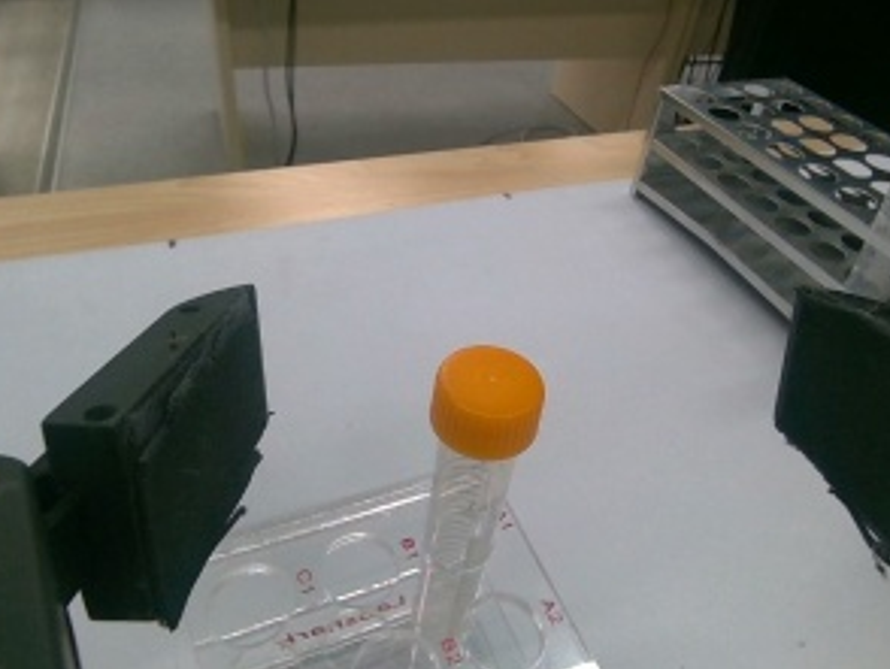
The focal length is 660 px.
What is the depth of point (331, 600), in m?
0.14
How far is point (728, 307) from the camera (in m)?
0.35
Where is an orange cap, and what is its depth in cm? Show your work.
Location: (488, 395)
Endpoints: (475, 458), (497, 348)
Apparent size = √((497 - 475)² + (458 - 348)²) = 112 px
Physical size ≈ 2.2 cm
Distance = focal length × physical size / apparent size = 660 × 2.2 / 112 = 13.0 cm
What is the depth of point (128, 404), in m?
0.07
